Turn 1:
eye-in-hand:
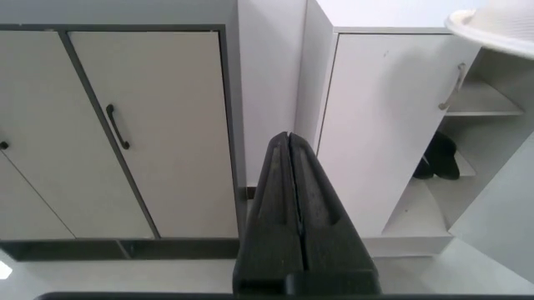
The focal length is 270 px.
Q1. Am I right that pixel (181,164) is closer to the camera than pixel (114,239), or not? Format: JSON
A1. {"result": true}

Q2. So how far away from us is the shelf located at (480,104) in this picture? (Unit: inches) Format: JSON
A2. {"result_in": 25.7}

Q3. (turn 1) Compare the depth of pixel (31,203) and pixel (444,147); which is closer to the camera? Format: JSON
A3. {"result": "pixel (31,203)"}

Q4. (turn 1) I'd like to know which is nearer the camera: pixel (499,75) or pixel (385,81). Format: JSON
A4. {"result": "pixel (385,81)"}

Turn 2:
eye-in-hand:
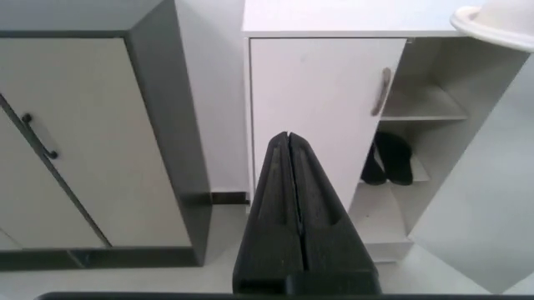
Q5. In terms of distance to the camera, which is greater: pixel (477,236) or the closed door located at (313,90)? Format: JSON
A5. {"result": "pixel (477,236)"}

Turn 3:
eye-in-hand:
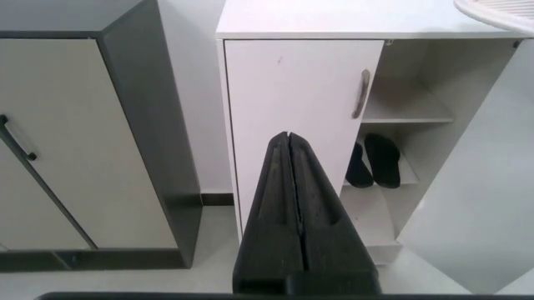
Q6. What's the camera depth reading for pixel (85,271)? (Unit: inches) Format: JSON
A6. {"result_in": 35.9}

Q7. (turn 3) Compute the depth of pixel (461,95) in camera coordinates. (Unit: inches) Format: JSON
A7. {"result_in": 22.9}

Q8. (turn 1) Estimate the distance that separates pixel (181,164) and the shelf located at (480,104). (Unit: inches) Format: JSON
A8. {"result_in": 28.9}

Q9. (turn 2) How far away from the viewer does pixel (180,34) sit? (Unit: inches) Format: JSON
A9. {"result_in": 26.9}

